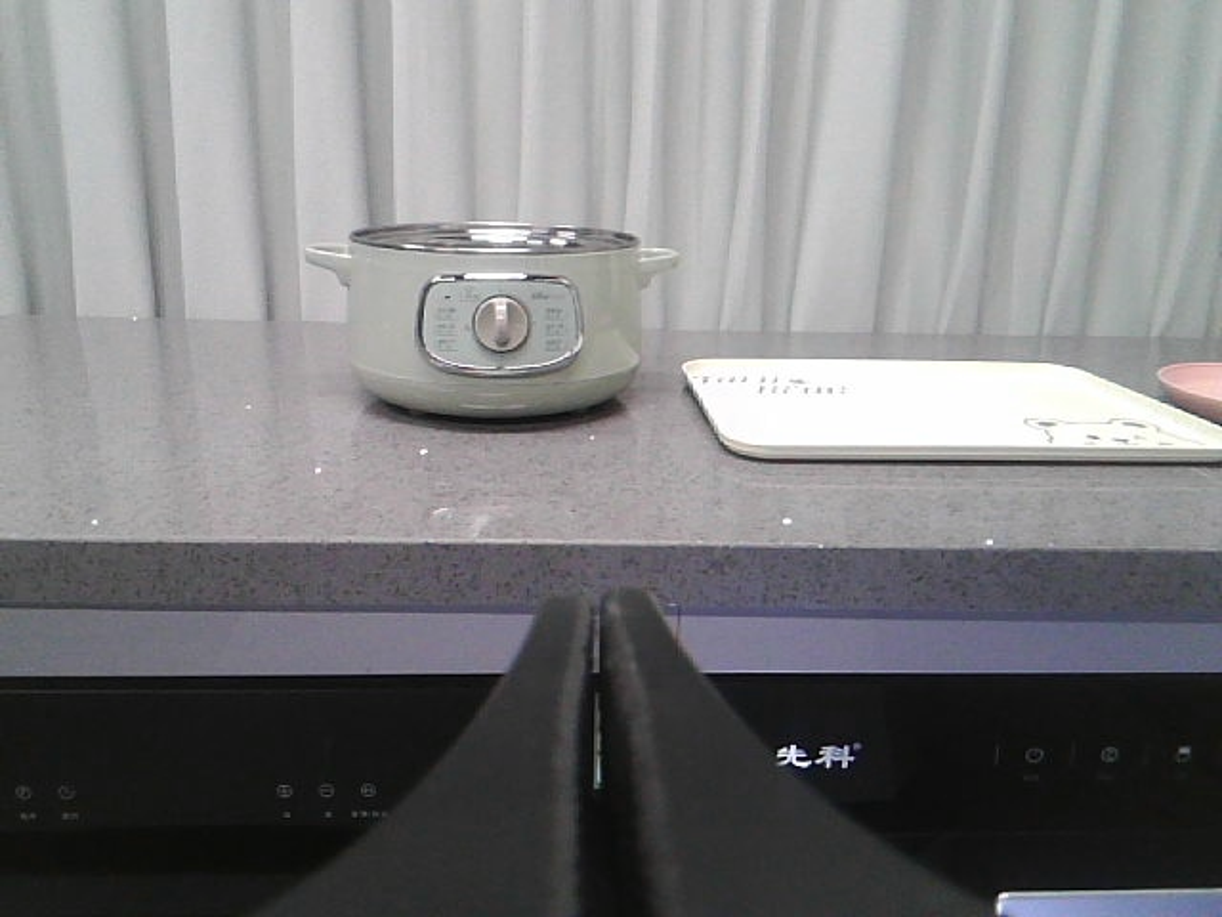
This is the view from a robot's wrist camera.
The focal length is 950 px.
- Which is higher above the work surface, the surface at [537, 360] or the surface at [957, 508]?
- The surface at [537, 360].
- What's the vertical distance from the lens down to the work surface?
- 21.4 centimetres.
